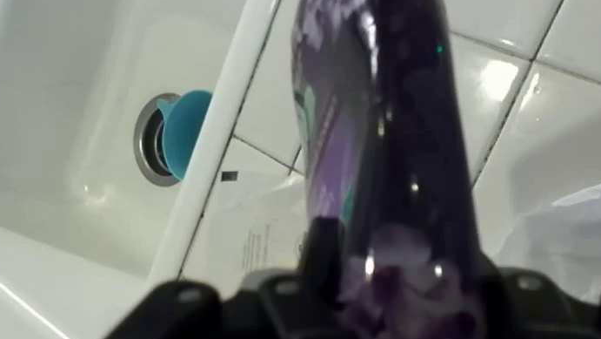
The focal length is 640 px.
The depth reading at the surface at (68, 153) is 82 cm.
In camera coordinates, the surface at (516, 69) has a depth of 34 cm.
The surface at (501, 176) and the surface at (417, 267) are 23 cm apart.
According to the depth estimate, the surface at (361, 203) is 14 cm from the camera.
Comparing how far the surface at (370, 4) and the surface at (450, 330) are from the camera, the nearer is the surface at (450, 330).
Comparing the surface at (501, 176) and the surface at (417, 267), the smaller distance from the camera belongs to the surface at (417, 267).
